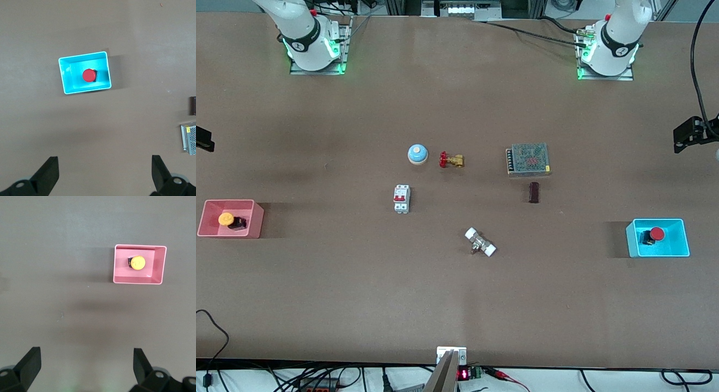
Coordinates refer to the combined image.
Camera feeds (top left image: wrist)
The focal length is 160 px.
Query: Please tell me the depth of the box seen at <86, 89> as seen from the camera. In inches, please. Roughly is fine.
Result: about 20 in
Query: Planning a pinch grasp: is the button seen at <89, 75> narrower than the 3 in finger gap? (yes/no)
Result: yes
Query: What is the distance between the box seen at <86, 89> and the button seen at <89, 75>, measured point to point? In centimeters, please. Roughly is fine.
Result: about 6 cm
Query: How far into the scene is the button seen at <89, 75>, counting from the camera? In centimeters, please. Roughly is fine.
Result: about 46 cm
